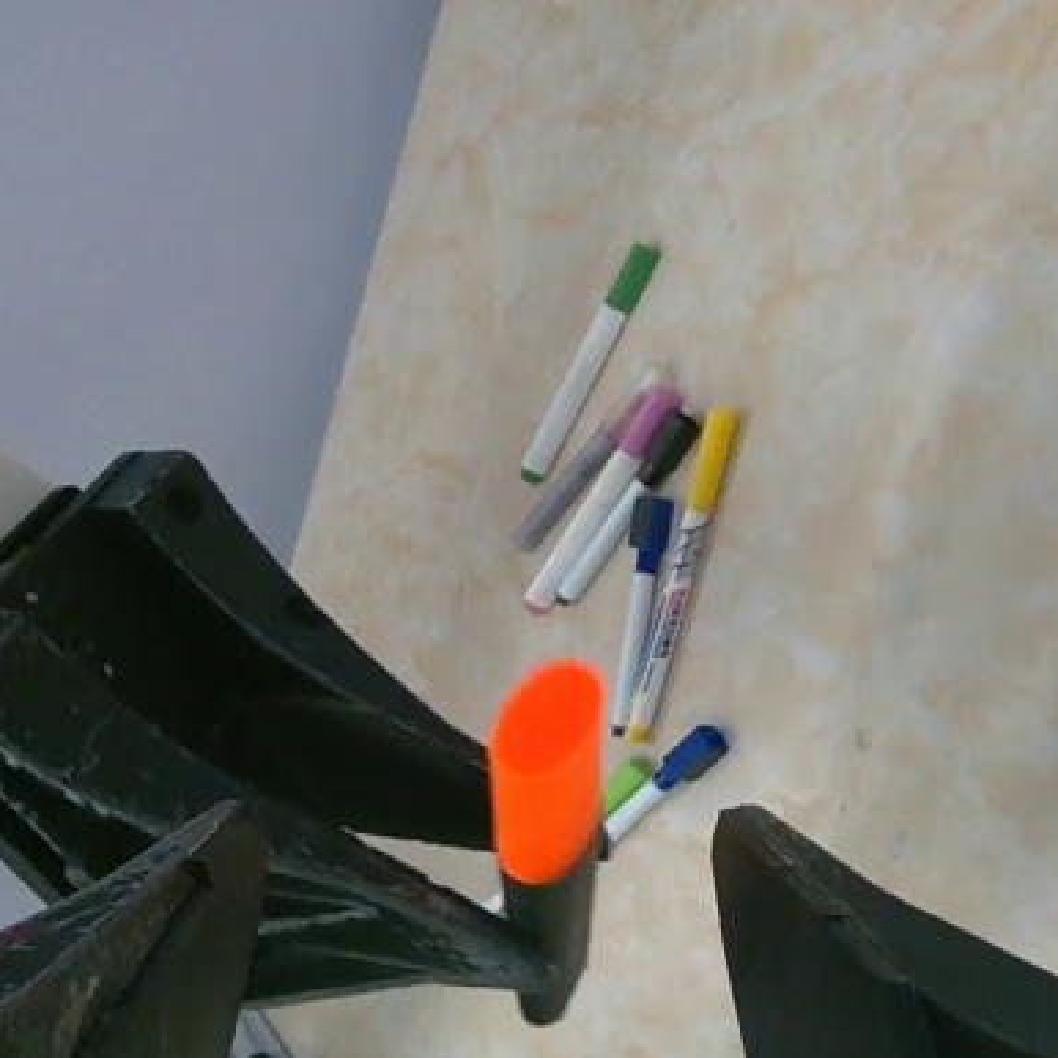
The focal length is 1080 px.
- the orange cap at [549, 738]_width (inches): 0.7
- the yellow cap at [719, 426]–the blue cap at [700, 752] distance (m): 0.131
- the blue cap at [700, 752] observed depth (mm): 417
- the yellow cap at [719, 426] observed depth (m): 0.433
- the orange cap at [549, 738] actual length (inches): 1.5
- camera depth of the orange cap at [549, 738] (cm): 17.1
